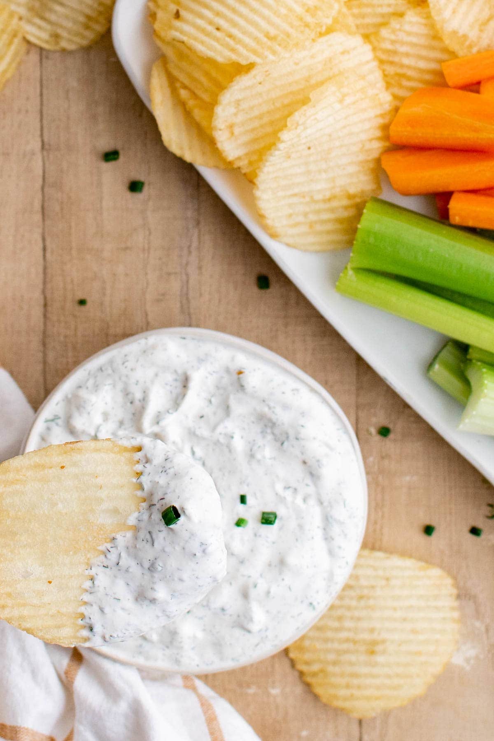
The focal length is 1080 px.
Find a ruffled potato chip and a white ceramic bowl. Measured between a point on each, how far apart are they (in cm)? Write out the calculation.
Ruffled potato chip: pixel (327, 162), depth: about 34.6 cm
White ceramic bowl: pixel (252, 351), depth: about 34.3 cm
Gap in the image plane: about 6.5 cm
Depth gap = 34.6 - 34.3 = 0.3 cm
Total distance = sqrt(gap in the image plane^2 + depth gap^2) = sqrt(6.5^2 + 0.3^2) = 6.5 cm
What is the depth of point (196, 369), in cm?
33.5
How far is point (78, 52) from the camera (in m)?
0.377
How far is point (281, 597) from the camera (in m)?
0.334
